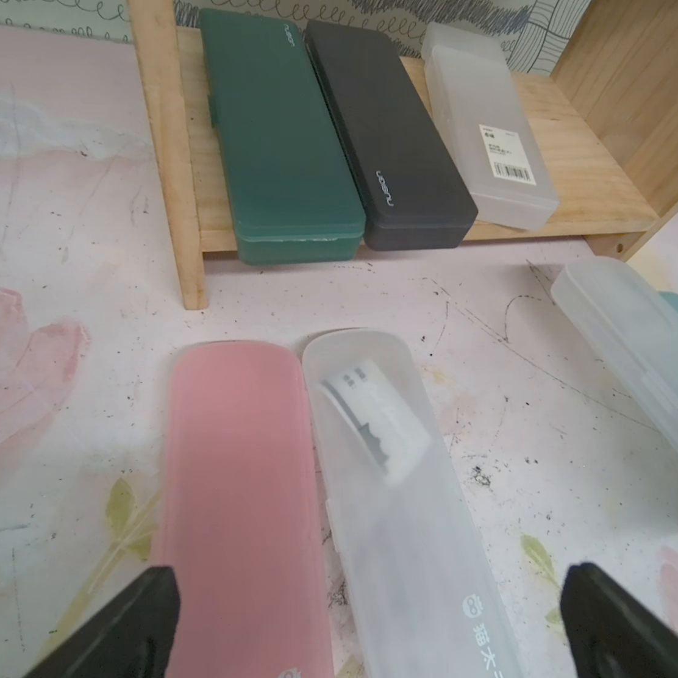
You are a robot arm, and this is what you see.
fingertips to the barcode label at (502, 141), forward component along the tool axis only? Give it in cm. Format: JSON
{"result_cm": 26.6}
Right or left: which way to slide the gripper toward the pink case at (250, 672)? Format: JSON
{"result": "left"}
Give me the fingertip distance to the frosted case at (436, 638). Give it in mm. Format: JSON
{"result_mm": 149}
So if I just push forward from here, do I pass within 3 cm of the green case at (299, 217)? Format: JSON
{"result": false}
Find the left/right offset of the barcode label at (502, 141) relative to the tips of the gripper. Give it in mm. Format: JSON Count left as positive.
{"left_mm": -95}
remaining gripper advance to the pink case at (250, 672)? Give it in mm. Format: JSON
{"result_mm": 36}
